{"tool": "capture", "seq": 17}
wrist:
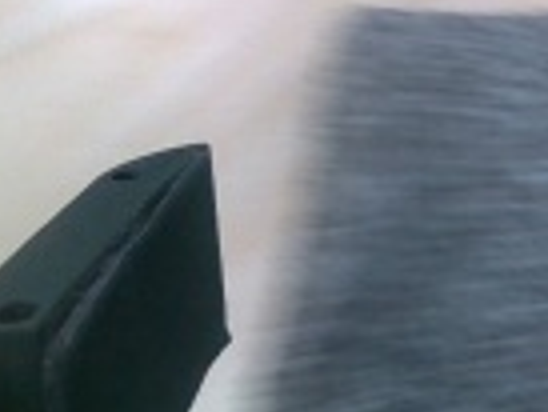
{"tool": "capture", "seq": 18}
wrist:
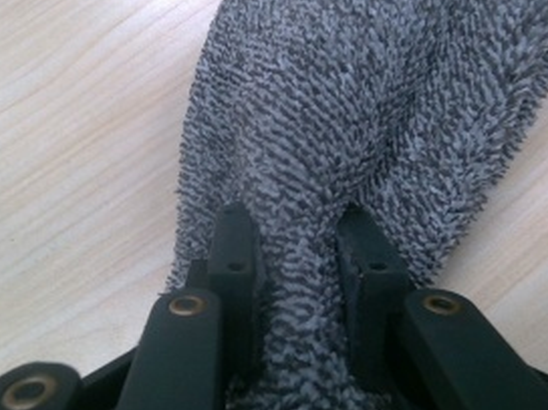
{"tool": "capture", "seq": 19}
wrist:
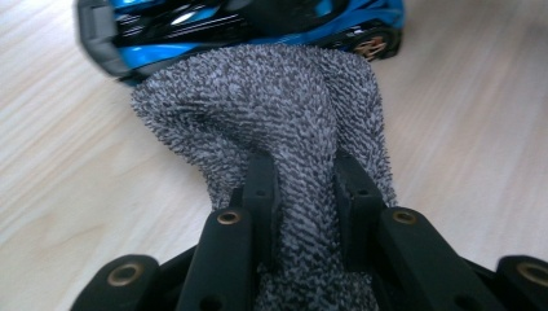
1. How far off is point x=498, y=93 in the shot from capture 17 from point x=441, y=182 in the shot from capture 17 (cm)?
About 2.5 cm apart.
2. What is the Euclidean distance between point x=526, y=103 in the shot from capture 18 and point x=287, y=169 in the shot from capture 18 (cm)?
6.0 cm
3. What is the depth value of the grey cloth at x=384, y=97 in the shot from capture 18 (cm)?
9.7 cm.
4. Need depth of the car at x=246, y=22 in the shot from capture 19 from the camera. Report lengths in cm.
The camera is 11.7 cm from the car at x=246, y=22 in the shot from capture 19.
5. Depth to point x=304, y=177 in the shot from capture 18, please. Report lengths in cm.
Somewhere near 9.2 cm.
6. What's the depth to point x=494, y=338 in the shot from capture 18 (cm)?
The depth is 6.4 cm.
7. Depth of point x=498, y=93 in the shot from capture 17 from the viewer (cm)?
Its depth is about 17.7 cm.
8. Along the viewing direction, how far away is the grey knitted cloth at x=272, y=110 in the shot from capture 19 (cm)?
I'd say 8.2 cm.
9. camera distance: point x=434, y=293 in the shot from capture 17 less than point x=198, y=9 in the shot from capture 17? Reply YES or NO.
YES
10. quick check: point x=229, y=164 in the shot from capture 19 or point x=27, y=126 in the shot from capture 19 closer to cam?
Looks like point x=229, y=164 in the shot from capture 19.
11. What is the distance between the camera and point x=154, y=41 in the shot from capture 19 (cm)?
That's 11.8 cm.
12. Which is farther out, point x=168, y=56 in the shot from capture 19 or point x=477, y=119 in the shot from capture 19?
I'd go with point x=477, y=119 in the shot from capture 19.
